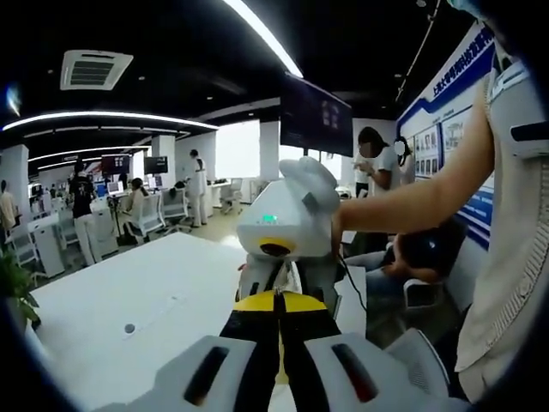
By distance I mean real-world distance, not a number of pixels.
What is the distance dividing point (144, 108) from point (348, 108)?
454.4 centimetres

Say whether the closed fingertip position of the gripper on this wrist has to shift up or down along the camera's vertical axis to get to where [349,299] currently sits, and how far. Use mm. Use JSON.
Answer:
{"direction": "down", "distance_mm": 266}

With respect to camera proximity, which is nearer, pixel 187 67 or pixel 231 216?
pixel 187 67

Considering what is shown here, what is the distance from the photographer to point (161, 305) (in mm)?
452

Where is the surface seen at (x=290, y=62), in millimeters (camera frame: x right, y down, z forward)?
(151, -1807, 1755)

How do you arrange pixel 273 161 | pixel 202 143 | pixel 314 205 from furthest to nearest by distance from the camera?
1. pixel 202 143
2. pixel 273 161
3. pixel 314 205

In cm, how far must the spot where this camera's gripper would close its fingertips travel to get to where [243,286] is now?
6.1

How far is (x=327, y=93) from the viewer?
83.2 centimetres

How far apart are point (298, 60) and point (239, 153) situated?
3.545 m

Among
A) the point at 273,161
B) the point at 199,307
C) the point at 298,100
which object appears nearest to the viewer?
the point at 199,307

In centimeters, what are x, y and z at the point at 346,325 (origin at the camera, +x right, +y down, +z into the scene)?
(19.4, 34.2, 41.2)

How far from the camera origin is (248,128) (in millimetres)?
5088

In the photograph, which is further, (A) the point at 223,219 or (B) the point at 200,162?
(A) the point at 223,219

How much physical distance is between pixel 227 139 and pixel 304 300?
19.398 ft

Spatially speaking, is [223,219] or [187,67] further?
[223,219]

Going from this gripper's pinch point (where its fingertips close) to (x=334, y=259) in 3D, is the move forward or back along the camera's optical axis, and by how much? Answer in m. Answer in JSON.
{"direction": "forward", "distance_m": 0.041}

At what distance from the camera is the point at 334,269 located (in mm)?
160

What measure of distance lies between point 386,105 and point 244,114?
149.16 inches

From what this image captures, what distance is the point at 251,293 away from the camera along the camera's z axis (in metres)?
0.161

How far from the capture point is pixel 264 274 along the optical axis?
16.7 cm

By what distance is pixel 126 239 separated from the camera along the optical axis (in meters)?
2.203

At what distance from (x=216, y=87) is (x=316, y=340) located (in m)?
4.007

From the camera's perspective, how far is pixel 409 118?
8.473ft

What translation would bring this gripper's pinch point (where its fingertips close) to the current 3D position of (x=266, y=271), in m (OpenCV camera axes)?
(-0.009, 0.013, 0.044)

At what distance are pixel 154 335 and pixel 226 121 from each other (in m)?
5.817

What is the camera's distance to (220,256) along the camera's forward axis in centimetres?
85.0

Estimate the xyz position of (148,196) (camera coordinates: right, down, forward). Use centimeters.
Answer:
(-185.2, -13.2, 212.0)
